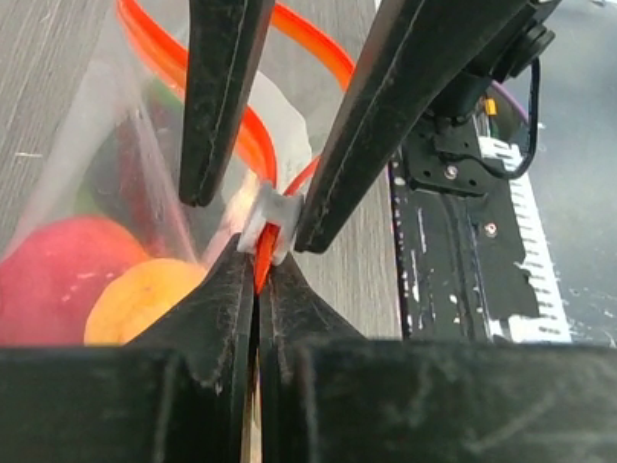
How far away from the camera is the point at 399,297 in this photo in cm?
42.8

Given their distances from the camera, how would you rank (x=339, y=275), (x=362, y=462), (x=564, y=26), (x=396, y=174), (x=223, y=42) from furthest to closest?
(x=564, y=26) > (x=396, y=174) > (x=339, y=275) > (x=223, y=42) > (x=362, y=462)

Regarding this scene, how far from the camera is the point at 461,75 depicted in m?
0.479

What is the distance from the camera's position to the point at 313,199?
10.9 cm

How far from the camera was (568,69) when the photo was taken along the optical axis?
25.24 inches

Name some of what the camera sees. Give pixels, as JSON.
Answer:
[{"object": "zip-top bag", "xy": [81, 116]}, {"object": "zipper", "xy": [155, 42]}]

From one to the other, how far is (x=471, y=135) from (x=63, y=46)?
350 millimetres

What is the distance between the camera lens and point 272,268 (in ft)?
0.392

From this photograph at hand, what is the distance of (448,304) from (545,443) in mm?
414

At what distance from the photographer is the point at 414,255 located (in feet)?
1.474

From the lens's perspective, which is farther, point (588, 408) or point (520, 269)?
point (520, 269)

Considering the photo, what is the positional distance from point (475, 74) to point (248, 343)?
43.3 centimetres

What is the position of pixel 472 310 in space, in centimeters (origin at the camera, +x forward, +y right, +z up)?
(43.9, 11.5, -5.5)

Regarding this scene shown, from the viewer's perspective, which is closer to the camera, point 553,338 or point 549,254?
point 553,338

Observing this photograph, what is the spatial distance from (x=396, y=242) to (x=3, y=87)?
310 mm

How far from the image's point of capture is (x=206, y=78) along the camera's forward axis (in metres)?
0.093

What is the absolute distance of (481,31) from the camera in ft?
0.269

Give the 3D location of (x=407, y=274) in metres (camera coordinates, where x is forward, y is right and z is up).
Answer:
(0.439, 0.070, -0.030)
